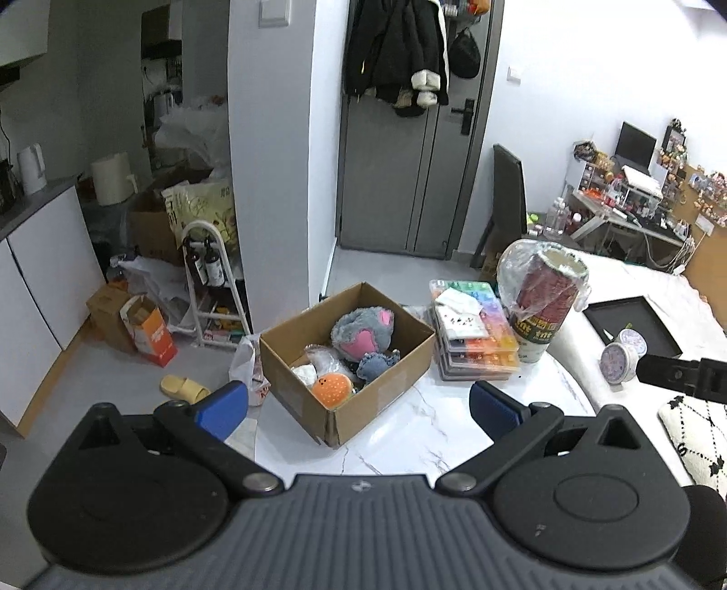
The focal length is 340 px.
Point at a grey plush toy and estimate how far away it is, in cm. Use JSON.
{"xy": [364, 330], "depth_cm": 47.9}
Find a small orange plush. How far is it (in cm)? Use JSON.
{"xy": [331, 390], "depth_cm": 41.7}
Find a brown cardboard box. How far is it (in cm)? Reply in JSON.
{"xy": [152, 234], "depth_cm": 140.5}
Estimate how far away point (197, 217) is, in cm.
102.4
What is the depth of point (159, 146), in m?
1.031
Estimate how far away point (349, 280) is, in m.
1.894
